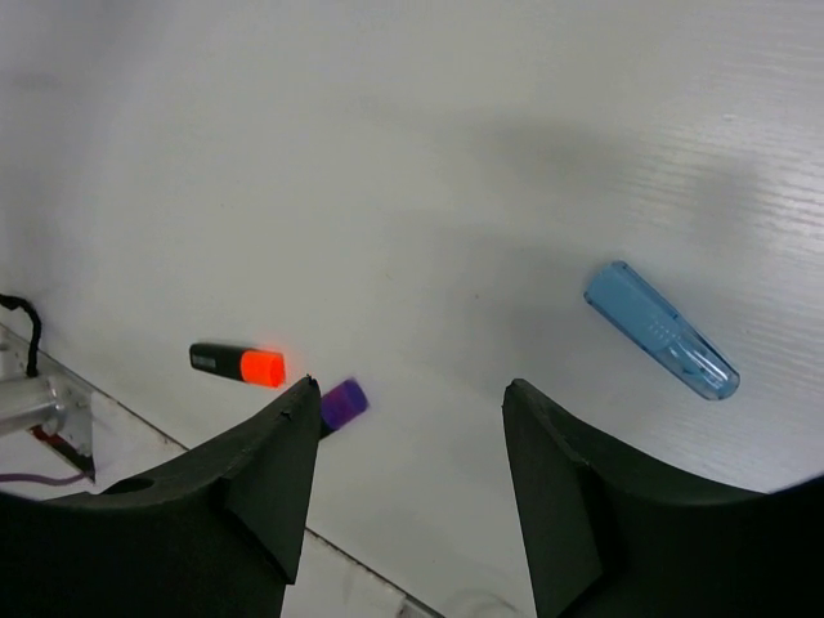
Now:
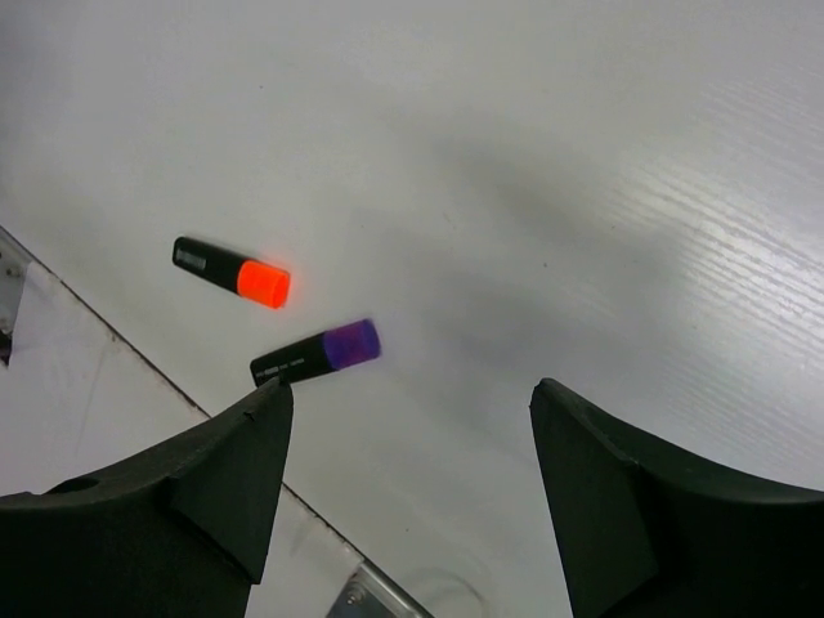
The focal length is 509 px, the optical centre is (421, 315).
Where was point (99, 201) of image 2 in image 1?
[129, 329]
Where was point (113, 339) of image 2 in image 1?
[166, 442]
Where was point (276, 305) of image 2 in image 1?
[275, 384]
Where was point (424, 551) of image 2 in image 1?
[453, 577]
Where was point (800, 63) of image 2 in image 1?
[625, 68]
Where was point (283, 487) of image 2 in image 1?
[325, 542]
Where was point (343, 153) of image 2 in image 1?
[295, 243]
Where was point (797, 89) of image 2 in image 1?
[631, 90]
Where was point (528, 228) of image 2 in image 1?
[453, 267]
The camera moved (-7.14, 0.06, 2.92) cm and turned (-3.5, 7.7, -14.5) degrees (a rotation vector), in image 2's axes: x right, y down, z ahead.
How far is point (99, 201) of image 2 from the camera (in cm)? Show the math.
Same point in image 1: (129, 329)
Lens distortion: small
Corrected for the turn = (129, 329) rotated by (3.5, -7.7, 14.5) degrees = (39, 208)
Parallax in x = 39 - 99 = -60 px
Pixels from centre = 39 - 421 = -382 px
Depth = (focal length * move right - pixels from centre * move ahead) / parallax = (509 * (-7.14) - (-382) * 2.92) / (-60) = (-3634.26 - (-1115.44)) / (-60) = -2518.82 / (-60) = 42.0 cm
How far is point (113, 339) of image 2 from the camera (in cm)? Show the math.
Same point in image 1: (166, 442)
Lens distortion: small
Corrected for the turn = (166, 442) rotated by (3.5, -7.7, 14.5) degrees = (55, 337)
Parallax in x = 55 - 113 = -58 px
Pixels from centre = 55 - 421 = -366 px
Depth = (focal length * move right - pixels from centre * move ahead) / parallax = (509 * (-7.14) - (-366) * 2.92) / (-58) = (-3634.26 - (-1068.72)) / (-58) = -2565.54 / (-58) = 44.2 cm
